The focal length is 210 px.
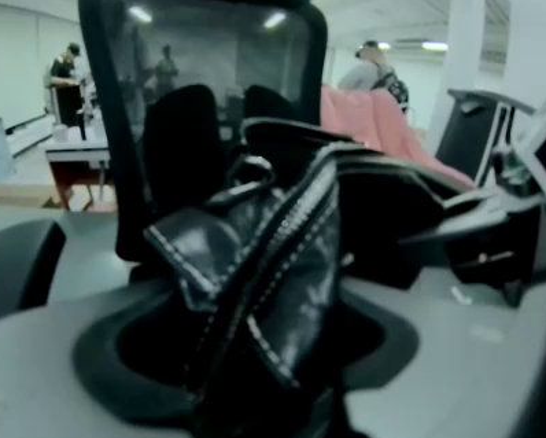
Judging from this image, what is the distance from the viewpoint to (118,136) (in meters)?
0.24

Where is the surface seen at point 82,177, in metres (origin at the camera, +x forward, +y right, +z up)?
(1.039, -1.275, 0.218)

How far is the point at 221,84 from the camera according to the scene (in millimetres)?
303

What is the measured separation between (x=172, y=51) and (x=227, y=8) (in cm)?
14.4

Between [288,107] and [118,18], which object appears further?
[288,107]

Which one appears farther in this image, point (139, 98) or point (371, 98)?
point (371, 98)

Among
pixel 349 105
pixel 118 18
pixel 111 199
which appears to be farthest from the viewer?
pixel 111 199

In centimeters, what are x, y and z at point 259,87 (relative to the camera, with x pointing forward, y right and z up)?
(34.1, -2.0, 24.9)

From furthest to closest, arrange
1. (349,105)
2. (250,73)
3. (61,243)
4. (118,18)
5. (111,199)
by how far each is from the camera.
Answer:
(111,199) → (349,105) → (250,73) → (118,18) → (61,243)

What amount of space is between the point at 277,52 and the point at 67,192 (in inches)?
62.49

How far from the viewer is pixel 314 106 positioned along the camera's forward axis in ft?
1.42

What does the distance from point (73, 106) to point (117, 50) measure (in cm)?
257.2

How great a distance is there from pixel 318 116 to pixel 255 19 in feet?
0.84

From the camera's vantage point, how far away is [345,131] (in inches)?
32.58

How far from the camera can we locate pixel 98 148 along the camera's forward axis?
833mm

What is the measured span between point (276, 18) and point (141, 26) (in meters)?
0.27

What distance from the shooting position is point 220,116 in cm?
32.5

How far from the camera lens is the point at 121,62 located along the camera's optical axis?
0.20 m

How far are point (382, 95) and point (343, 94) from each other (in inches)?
12.19

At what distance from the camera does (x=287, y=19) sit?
1.039 feet

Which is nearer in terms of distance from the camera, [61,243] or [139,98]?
[61,243]

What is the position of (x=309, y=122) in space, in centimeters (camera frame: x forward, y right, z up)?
(43.9, 8.8, 21.7)

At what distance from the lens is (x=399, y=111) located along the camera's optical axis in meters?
0.93
